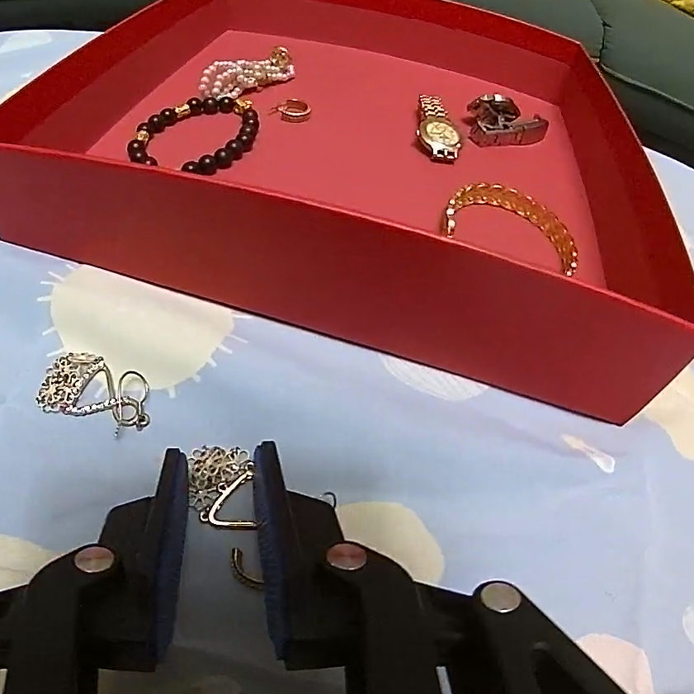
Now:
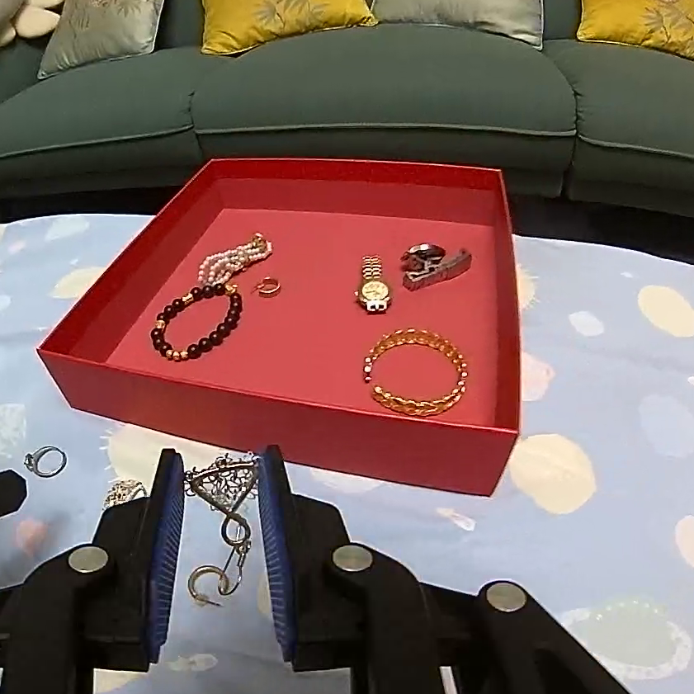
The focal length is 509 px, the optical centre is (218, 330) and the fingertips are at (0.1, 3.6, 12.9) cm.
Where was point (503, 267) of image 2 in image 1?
[614, 132]
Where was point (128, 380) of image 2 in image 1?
[103, 180]
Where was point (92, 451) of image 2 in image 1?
[25, 305]
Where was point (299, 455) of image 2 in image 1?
[363, 331]
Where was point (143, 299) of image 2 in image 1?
[118, 106]
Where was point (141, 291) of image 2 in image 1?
[117, 97]
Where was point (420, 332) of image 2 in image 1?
[508, 191]
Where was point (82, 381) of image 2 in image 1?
[23, 187]
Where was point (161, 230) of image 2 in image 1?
[148, 29]
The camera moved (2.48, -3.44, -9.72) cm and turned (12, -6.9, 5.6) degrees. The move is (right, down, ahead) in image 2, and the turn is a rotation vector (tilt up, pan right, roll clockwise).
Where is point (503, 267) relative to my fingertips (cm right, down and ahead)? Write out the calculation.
In image 1: (614, 132)
Lens distortion: too large to triangulate
Depth by eye ≈ 27.0 cm
Right of the camera ≈ 17.1 cm
Down from the camera ≈ -3.7 cm
Offset = (right, down, depth) − fingertips = (17.1, -3.7, 27.0) − (0.1, 3.6, 12.9) = (17.0, -7.3, 14.1) cm
Between the fingers? no
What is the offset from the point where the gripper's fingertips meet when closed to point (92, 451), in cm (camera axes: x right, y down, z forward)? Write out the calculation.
In image 1: (25, 305)
Lens distortion: too large to triangulate
Depth by eye ≈ 26.9 cm
Right of the camera ≈ -7.0 cm
Down from the camera ≈ 6.7 cm
Offset = (right, down, depth) − fingertips = (-7.0, 6.7, 26.9) − (0.1, 3.6, 12.9) = (-7.1, 3.1, 14.0) cm
Between the fingers? no
